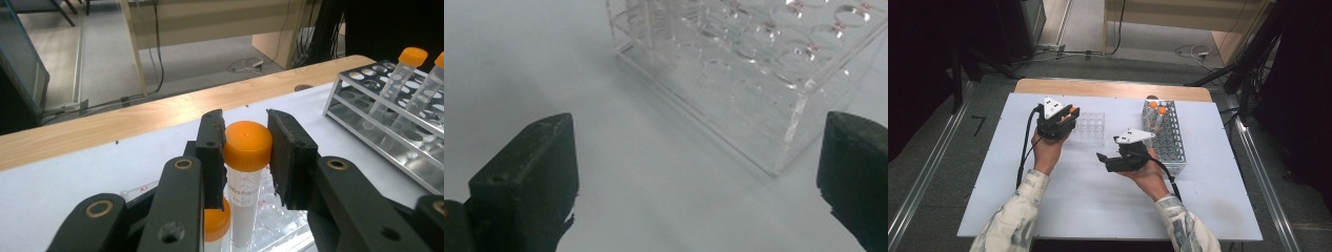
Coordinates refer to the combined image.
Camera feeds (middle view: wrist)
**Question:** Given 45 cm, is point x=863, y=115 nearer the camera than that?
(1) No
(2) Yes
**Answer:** 2

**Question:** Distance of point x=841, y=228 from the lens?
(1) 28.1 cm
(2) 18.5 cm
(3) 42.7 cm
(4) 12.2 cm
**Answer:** 2

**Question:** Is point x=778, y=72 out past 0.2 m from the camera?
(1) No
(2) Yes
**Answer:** 1

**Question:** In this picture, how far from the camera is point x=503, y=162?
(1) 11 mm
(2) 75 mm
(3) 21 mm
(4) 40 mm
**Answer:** 2

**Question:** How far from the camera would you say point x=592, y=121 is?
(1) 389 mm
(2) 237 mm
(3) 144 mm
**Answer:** 2

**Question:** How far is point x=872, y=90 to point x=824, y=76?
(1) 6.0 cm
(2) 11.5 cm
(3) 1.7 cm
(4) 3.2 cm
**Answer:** 2

